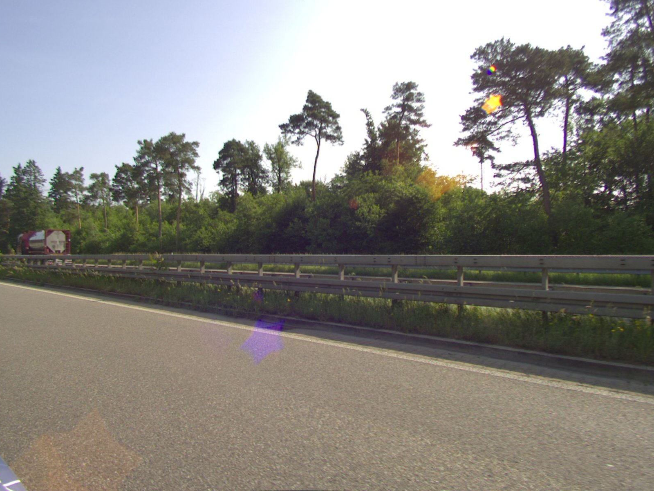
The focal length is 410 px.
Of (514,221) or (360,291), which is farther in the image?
(514,221)

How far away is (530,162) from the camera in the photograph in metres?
33.2

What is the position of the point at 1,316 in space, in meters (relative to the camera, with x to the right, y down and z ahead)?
(-7.75, 1.63, 9.25)

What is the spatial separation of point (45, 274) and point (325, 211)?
25960 millimetres

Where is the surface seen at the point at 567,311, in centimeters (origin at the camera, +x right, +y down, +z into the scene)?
(318, 85, 562)

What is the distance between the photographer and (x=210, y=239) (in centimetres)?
5186

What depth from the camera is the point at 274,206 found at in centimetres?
4576

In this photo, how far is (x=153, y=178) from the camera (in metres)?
59.7

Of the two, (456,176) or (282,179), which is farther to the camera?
(282,179)

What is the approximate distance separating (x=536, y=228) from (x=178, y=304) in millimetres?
26833

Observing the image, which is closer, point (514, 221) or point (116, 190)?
point (514, 221)

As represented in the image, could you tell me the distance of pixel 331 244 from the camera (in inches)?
1527

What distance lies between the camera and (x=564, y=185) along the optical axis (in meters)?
34.5

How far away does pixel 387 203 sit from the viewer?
4012 cm

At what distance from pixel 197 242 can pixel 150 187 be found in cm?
1266

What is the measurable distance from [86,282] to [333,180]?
34.9 m

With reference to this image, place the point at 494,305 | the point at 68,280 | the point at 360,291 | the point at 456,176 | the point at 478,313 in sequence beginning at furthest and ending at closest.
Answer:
the point at 456,176 > the point at 68,280 > the point at 360,291 > the point at 494,305 > the point at 478,313

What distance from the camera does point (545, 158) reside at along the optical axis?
3659cm

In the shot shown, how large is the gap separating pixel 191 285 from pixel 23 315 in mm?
4371

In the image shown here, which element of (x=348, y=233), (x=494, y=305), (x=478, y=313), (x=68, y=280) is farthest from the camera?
(x=348, y=233)

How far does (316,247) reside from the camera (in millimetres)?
42186

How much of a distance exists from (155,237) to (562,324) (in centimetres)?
7083

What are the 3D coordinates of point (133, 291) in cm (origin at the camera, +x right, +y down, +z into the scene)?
(-632, 145, 1297)
